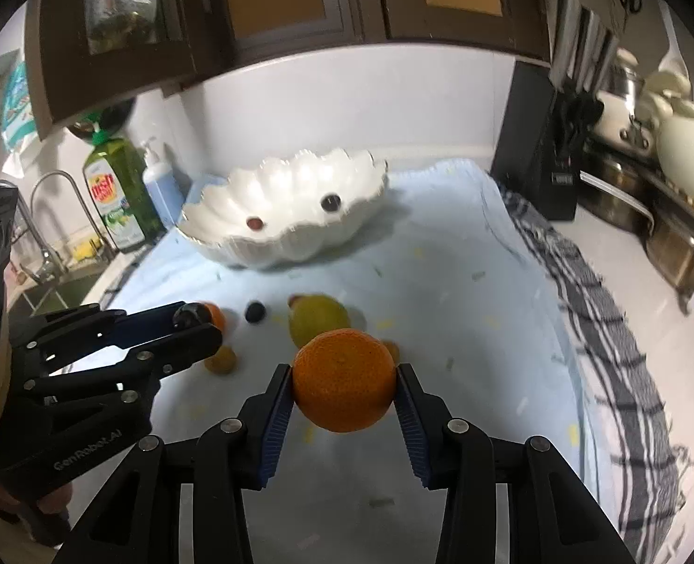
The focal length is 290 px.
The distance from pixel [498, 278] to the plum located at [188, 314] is 26.7 cm.
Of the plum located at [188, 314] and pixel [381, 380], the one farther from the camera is the plum located at [188, 314].
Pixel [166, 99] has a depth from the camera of 37.4 cm.
